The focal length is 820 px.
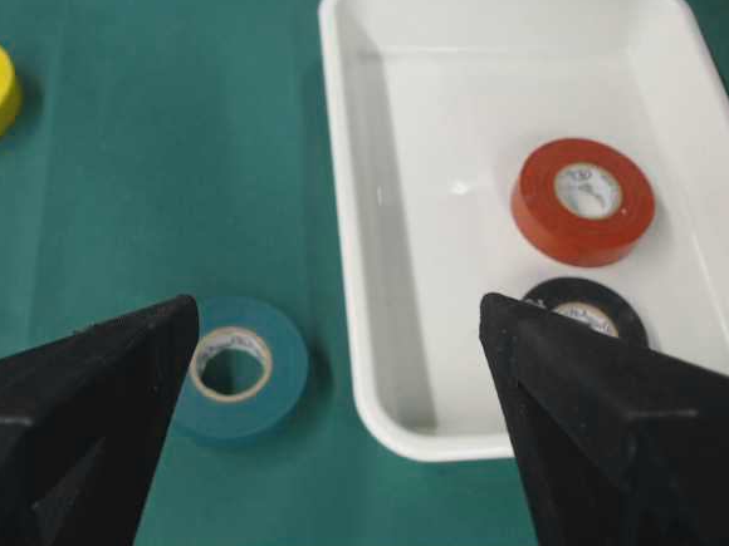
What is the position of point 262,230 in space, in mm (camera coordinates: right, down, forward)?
(-53, -22, 425)

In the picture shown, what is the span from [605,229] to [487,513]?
161mm

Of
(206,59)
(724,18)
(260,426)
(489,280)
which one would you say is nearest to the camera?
(260,426)

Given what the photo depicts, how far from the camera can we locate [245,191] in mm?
437

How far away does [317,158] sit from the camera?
1.485ft

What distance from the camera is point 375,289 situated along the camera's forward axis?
40.1 cm

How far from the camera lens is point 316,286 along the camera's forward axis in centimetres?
41.1

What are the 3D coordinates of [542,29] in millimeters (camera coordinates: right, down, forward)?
(108, -148, 501)

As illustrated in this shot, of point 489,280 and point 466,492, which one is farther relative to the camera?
point 489,280

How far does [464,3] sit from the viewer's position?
18.90 inches

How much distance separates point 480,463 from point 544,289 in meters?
0.09

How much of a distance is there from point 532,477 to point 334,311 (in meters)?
0.28

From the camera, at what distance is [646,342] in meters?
0.39

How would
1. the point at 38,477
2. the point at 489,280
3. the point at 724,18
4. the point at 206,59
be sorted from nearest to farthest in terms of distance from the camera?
the point at 38,477 → the point at 489,280 → the point at 206,59 → the point at 724,18

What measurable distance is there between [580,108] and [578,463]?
40.1 centimetres

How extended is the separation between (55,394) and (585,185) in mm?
387

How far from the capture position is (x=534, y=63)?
0.51 meters

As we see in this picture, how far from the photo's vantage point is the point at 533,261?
0.43 metres

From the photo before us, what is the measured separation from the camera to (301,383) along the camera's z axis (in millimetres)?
370

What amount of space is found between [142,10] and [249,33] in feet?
0.22

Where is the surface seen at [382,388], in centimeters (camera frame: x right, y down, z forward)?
(0.8, 5.2, 36.4)

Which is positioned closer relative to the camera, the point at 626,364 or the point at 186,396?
the point at 626,364

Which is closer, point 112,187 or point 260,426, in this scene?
point 260,426
